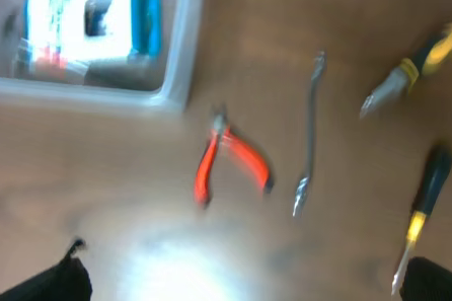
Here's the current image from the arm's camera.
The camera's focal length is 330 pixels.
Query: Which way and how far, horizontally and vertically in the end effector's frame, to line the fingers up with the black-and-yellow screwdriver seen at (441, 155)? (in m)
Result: right: 0.199 metres, down: 0.059 metres
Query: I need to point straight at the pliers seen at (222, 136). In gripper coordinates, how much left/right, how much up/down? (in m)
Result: left: 0.025 metres, down: 0.053 metres
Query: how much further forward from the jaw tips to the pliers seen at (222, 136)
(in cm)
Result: 27.2 centimetres
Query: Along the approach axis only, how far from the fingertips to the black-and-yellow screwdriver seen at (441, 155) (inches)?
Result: 9.2 inches
